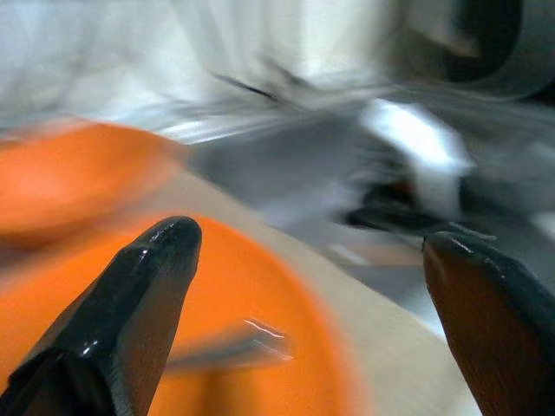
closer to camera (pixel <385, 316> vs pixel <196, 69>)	Pixel <385, 316>.
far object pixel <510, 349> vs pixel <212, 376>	Pixel <212, 376>.
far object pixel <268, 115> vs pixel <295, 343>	Pixel <268, 115>.
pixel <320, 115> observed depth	0.56 meters.
